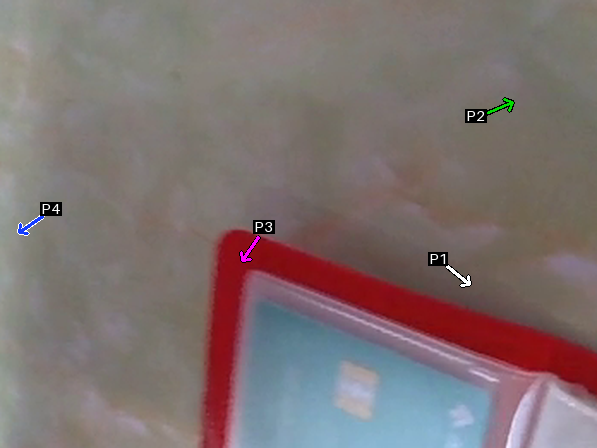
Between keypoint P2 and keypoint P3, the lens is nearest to keypoint P2.
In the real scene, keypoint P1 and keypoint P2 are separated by 0.033 meters, point to point.
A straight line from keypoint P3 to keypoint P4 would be 0.125 meters long.
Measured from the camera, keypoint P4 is 0.243 meters away.
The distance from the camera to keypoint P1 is 0.123 meters.
